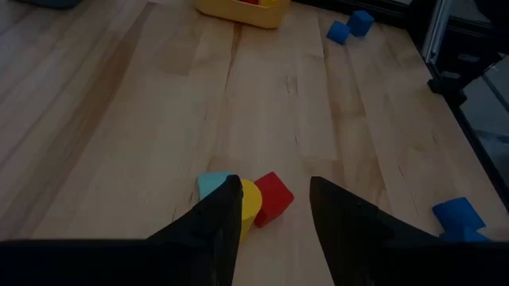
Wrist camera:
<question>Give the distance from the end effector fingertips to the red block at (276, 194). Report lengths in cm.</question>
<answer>10</answer>
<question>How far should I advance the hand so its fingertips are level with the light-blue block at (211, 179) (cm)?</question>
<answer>9</answer>
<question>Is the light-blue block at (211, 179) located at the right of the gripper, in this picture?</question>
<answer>No</answer>
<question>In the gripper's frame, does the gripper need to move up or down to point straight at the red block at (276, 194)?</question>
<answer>down</answer>
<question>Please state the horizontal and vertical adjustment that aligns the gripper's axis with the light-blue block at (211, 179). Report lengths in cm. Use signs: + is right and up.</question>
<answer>(-5, -4)</answer>
